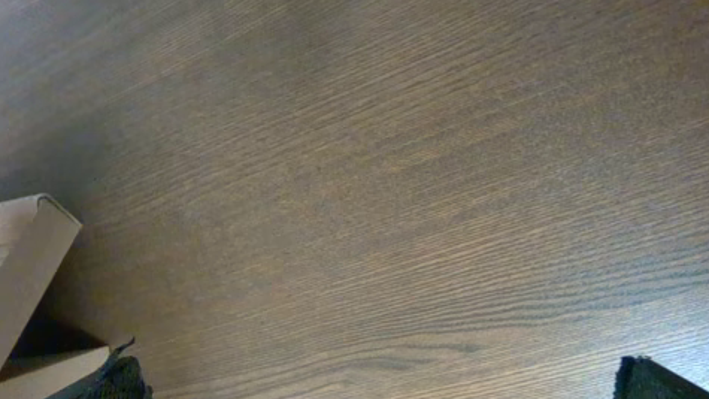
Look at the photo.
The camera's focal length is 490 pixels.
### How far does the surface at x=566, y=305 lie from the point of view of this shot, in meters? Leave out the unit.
0.310

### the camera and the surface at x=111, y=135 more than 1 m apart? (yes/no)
no

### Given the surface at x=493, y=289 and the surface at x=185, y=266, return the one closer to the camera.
surface at x=493, y=289

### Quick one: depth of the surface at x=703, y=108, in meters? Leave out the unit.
0.286

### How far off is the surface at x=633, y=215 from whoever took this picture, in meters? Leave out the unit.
0.298

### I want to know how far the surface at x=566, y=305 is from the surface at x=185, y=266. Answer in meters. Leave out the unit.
0.291

